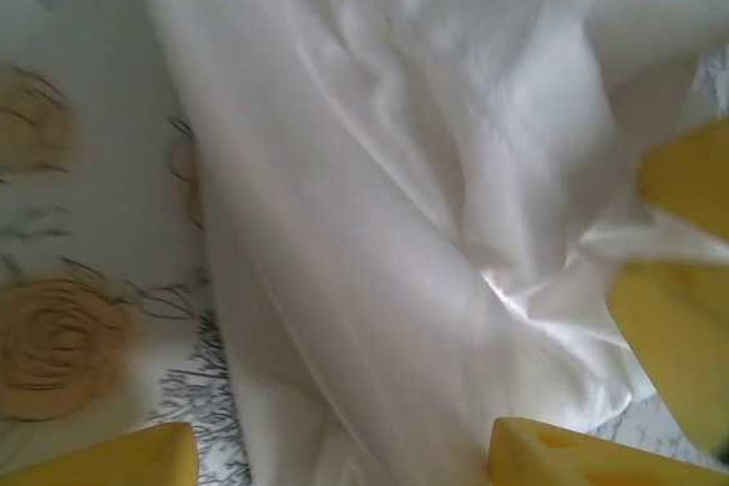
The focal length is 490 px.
(1) How much reach is still needed along the approach axis to get level with the shirt at x=405, y=277?
Options: 4 cm | 2 cm | 1 cm
Solution: 4 cm
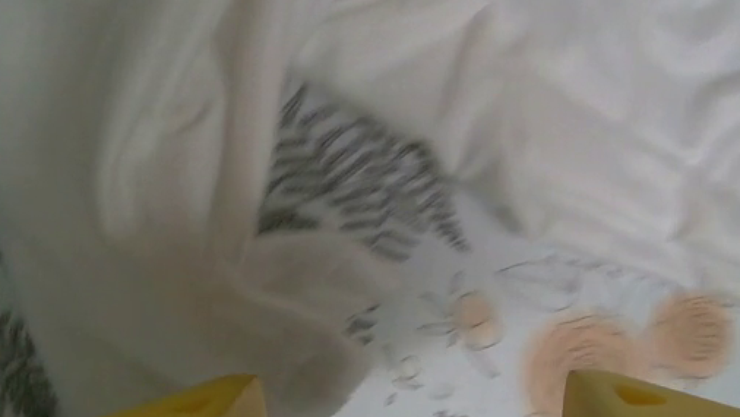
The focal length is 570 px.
(2) How much reach is still needed along the approach axis to get level with the white t-shirt at x=633, y=85?
Options: 11 cm | 19 cm | 32 cm | 54 cm
Solution: 11 cm
